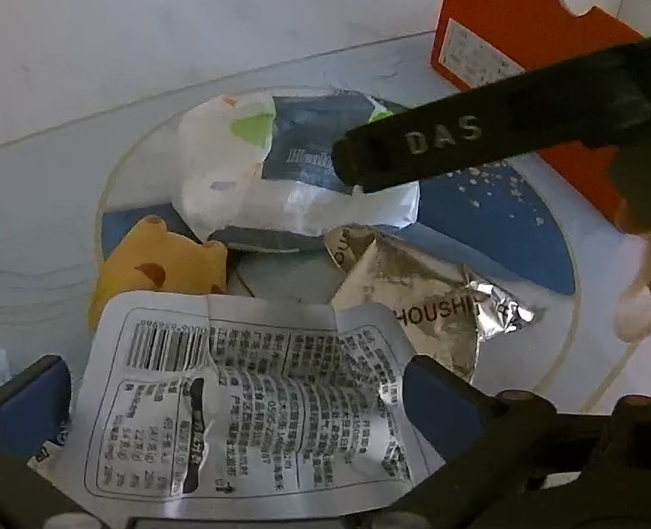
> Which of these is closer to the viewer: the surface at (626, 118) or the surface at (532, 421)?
The surface at (532, 421).
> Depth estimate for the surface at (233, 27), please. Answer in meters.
0.419 meters.
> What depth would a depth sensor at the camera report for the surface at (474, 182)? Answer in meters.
0.323 meters.
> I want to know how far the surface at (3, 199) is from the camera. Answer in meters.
0.249 meters.
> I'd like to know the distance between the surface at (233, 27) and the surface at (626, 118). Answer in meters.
0.366 meters.
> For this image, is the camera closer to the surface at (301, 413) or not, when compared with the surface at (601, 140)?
No.
